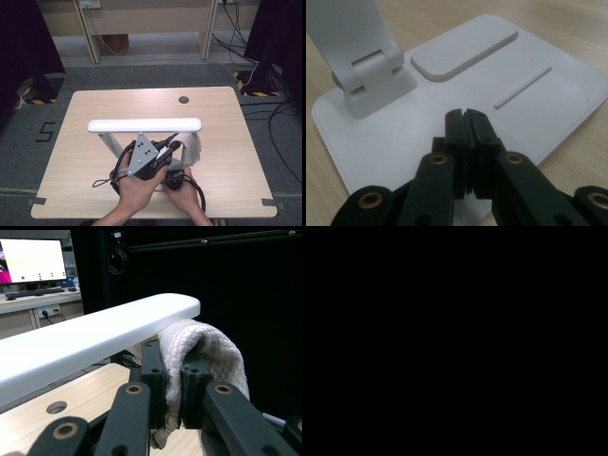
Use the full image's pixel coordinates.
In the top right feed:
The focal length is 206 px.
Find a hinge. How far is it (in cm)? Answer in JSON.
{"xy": [368, 75], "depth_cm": 11.5}
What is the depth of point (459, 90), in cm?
13.5
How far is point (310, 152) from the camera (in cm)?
13.3
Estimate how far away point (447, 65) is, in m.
0.14
